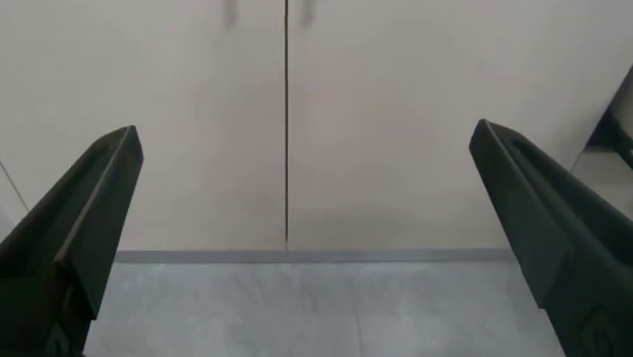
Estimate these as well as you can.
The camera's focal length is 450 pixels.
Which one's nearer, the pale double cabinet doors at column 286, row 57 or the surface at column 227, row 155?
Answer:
That would be the pale double cabinet doors at column 286, row 57.
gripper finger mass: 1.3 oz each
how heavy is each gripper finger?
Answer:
each one is 1.3 oz.
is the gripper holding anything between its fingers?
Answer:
no, there's nothing between them.
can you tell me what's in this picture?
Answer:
a pair of plain, pale cabinet doors above a grey surface, with two dark gripper fingers reaching in from the left and right.
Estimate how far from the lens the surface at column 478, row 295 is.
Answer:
Maybe 78.7 cm.
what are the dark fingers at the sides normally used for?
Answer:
they're used for gripping and picking things up.
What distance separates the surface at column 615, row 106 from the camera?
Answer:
About 59.5 cm.
